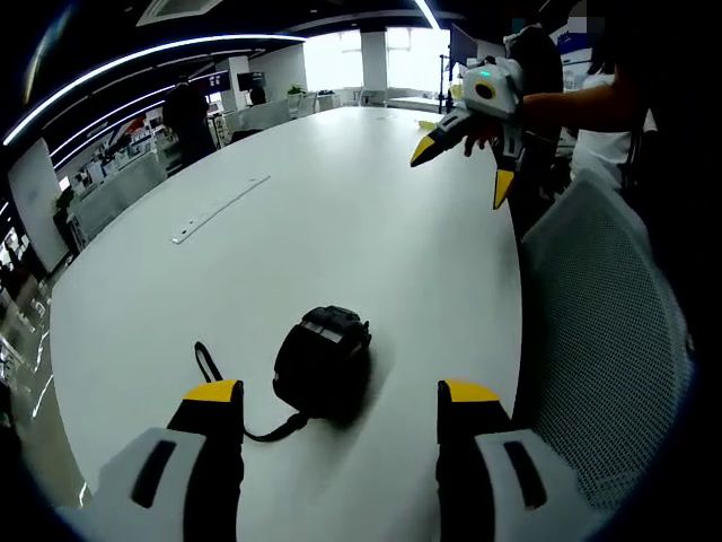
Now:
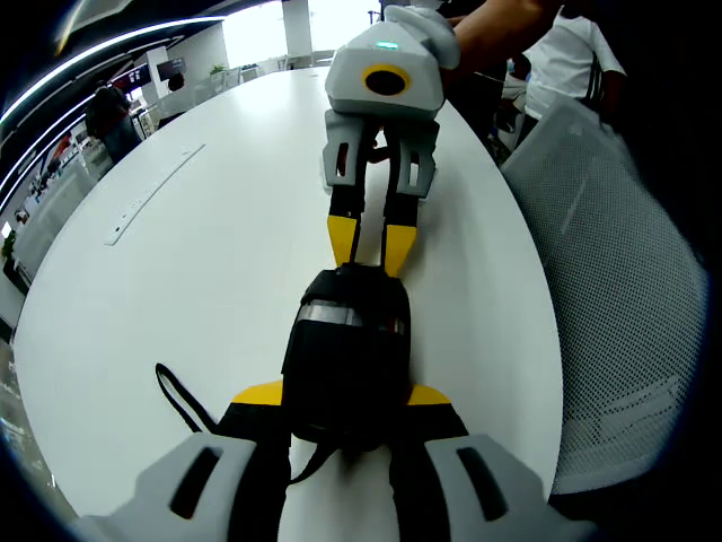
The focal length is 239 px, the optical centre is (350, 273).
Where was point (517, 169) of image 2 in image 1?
[538, 234]
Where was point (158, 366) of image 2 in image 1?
[197, 343]
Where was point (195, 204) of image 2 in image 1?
[255, 230]
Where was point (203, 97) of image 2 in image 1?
[279, 117]
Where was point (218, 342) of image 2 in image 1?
[249, 337]
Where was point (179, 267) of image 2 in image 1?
[234, 277]
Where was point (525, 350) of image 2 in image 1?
hidden
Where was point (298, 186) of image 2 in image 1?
[337, 234]
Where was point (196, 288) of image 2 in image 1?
[243, 296]
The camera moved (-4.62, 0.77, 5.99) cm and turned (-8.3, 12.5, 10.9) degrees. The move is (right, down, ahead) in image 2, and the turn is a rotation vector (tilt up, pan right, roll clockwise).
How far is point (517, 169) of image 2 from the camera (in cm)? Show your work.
Match in image 1: (538, 234)
Lens distortion: too large to triangulate
Depth by eye ≈ 27.9 cm
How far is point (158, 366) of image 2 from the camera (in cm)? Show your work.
Match in image 1: (197, 343)
Lens distortion: too large to triangulate
Depth by eye ≈ 13.8 cm
